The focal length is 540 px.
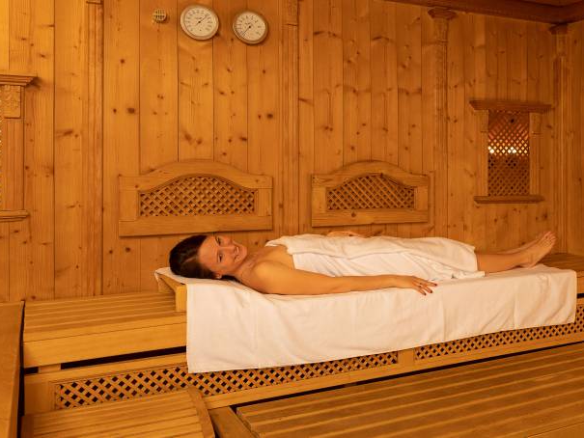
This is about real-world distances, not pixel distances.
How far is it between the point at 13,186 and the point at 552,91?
411 cm

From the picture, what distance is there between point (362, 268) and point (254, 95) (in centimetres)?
134

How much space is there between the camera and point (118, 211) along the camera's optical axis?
3.05 m

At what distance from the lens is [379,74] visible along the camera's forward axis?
3.82m

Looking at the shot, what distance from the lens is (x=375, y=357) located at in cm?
259

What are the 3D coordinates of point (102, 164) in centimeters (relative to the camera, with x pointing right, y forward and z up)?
(-106, 301, 30)

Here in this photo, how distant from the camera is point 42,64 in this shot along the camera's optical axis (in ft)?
9.44

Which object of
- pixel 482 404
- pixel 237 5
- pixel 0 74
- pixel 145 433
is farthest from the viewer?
pixel 237 5

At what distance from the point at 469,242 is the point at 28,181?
10.1 ft

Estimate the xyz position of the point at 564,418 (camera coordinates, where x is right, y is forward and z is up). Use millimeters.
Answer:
(1033, 2053, -756)

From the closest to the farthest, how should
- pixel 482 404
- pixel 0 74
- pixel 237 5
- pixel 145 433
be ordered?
pixel 145 433 < pixel 482 404 < pixel 0 74 < pixel 237 5

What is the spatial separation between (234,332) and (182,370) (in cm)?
26

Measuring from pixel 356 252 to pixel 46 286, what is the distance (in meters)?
1.68

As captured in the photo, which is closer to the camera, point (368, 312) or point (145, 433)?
point (145, 433)

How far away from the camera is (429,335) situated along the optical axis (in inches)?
103

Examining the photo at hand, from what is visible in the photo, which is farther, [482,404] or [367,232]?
[367,232]

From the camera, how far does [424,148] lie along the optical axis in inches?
157

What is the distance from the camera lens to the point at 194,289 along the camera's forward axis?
2226 mm

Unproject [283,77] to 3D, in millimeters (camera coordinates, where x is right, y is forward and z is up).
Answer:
(-56, 3468, 909)

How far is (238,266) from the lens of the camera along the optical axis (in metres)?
2.68

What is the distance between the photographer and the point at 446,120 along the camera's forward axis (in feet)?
13.3

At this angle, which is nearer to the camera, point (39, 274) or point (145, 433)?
point (145, 433)

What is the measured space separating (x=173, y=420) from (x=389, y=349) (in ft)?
3.64
